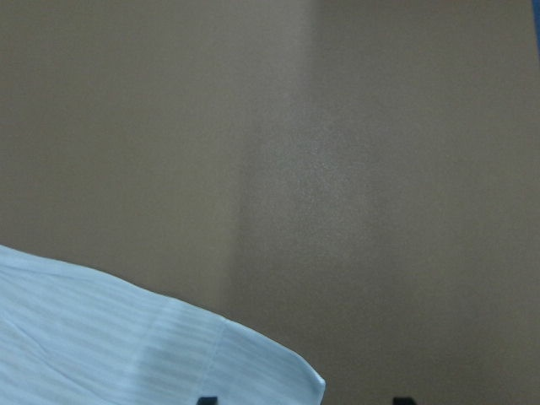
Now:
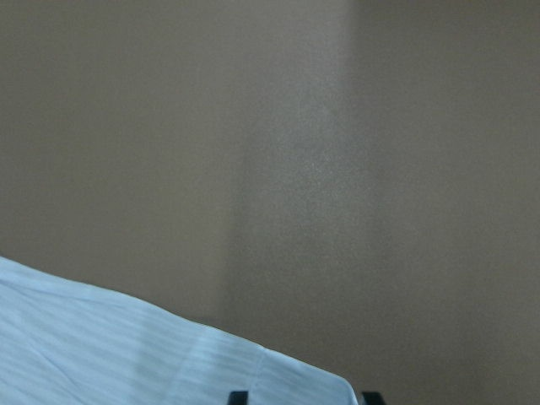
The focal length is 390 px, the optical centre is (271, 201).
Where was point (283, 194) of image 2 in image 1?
[248, 174]
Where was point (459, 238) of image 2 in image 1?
[414, 214]
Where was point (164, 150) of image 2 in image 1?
[134, 133]
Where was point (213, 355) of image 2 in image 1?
[177, 325]
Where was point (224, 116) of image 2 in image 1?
[193, 100]
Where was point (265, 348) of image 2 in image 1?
[226, 318]
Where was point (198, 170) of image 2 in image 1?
[167, 152]
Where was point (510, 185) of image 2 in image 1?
[466, 164]
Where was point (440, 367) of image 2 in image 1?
[391, 335]
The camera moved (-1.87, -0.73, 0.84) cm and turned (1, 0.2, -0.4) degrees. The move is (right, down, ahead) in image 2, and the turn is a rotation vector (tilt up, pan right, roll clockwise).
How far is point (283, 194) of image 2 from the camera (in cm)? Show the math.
Same point in image 1: (248, 174)
Lens distortion: small
Corrected for the turn = (248, 174) rotated by (-1, -0.2, 0.4) degrees = (247, 181)
Parallax in x = 247 - 283 = -36 px
Pixels from centre = 247 - 271 = -24 px
Depth = (focal length * move right - pixels from centre * move ahead) / parallax = (390 * (-1.87) - (-24) * 0.84) / (-36) = (-729.3 - (-20.16)) / (-36) = -709.14 / (-36) = 19.7 cm
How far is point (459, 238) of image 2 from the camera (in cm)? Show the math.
Same point in image 1: (414, 214)
Lens distortion: small
Corrected for the turn = (414, 214) rotated by (-1, -0.2, 0.4) degrees = (412, 222)
Parallax in x = 412 - 459 = -47 px
Pixels from centre = 412 - 271 = 141 px
Depth = (focal length * move right - pixels from centre * move ahead) / parallax = (390 * (-1.87) - 141 * 0.84) / (-47) = (-729.3 - 118.44) / (-47) = -847.74 / (-47) = 18.0 cm
